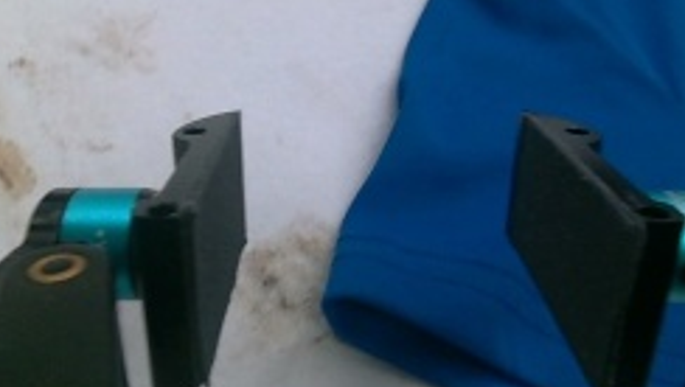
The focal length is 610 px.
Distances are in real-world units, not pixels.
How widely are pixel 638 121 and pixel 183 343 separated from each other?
5.99 inches

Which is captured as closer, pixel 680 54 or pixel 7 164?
pixel 7 164

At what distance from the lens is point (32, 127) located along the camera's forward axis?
0.439 feet

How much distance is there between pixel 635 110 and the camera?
0.593 ft

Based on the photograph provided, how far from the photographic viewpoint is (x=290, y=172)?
0.478ft

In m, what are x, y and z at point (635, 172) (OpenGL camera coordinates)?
(0.081, 0.006, -0.170)

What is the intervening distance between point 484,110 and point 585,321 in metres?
0.091

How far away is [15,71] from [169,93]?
0.036 m

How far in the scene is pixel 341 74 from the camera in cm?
16.6

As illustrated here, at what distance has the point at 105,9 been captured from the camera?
155mm

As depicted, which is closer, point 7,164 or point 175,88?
point 7,164

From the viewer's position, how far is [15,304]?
2.42 inches

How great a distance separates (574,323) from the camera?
0.090m

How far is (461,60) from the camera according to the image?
17.7 cm

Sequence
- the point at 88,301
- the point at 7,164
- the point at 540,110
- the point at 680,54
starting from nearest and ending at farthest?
the point at 88,301, the point at 7,164, the point at 540,110, the point at 680,54

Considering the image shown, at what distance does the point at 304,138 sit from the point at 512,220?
5.8 centimetres

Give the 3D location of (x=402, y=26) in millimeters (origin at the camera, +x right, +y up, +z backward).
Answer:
(18, 50, -181)

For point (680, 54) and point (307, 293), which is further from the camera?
point (680, 54)

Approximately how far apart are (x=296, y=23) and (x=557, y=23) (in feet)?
0.273

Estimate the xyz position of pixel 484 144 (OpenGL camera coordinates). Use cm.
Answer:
(3.7, 1.3, -16.2)

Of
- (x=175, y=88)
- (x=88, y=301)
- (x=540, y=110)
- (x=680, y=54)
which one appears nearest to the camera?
(x=88, y=301)

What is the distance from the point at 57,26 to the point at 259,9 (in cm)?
5.4

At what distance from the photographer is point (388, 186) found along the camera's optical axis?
14.8 centimetres
